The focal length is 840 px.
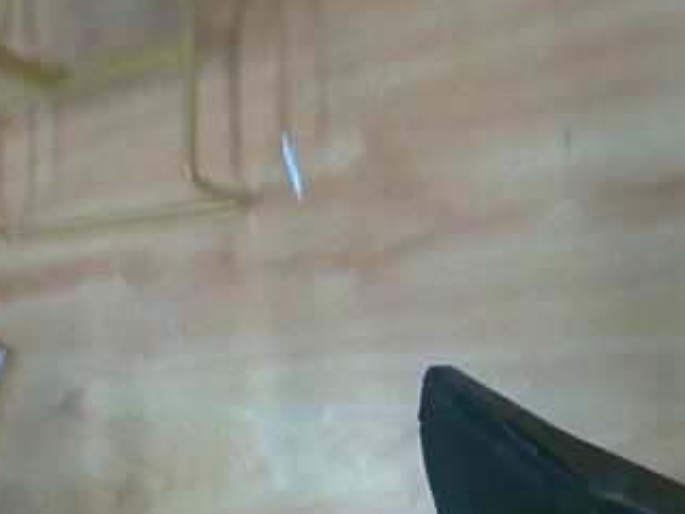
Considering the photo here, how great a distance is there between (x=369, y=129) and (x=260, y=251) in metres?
0.07

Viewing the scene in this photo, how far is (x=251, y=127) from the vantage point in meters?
0.36

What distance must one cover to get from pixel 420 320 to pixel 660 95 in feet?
0.35

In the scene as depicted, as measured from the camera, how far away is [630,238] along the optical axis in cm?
28.8

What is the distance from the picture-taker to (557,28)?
30.7 centimetres

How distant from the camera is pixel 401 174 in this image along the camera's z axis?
325 mm

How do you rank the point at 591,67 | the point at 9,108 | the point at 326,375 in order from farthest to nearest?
the point at 9,108, the point at 326,375, the point at 591,67

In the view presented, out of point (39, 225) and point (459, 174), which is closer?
point (459, 174)

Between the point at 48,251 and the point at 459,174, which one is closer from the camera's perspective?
the point at 459,174

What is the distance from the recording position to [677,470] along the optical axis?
0.897ft

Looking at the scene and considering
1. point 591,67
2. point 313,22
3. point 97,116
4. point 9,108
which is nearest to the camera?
point 591,67

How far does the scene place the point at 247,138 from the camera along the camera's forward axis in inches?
14.11

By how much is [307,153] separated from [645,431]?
161mm

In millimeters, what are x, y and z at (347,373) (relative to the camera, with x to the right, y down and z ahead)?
(1, 45, 325)

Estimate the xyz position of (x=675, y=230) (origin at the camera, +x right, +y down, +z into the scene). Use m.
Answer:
(0.104, -0.008, 0.283)

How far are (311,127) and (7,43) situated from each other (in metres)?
0.20

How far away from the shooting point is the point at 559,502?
98mm

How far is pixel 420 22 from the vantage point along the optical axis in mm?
330

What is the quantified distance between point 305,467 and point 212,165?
5.33 inches

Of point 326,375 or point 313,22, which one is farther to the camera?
point 313,22

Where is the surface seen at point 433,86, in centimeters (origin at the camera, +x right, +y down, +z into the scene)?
(3.3, -6.4, 32.4)

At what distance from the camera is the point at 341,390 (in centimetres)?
32.4

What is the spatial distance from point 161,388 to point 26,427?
0.287ft
